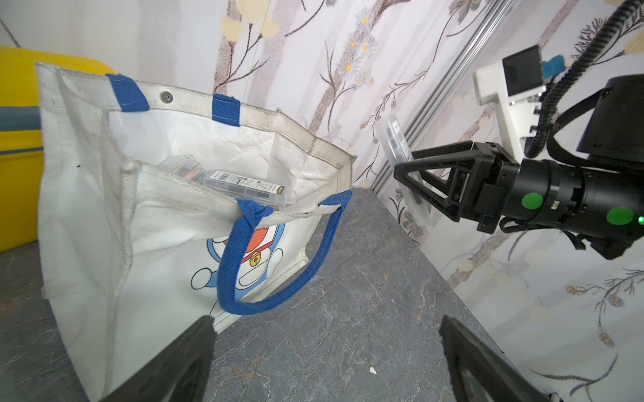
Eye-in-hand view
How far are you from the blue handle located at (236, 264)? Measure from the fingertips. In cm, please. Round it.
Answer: 12 centimeters
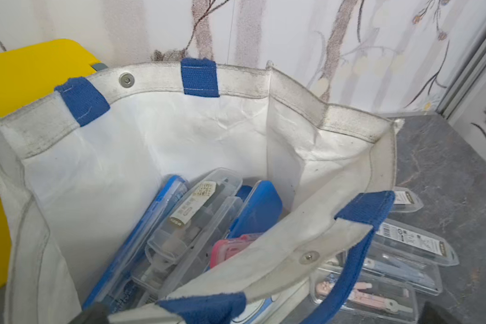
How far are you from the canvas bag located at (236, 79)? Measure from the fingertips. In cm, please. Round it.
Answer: 24 centimeters
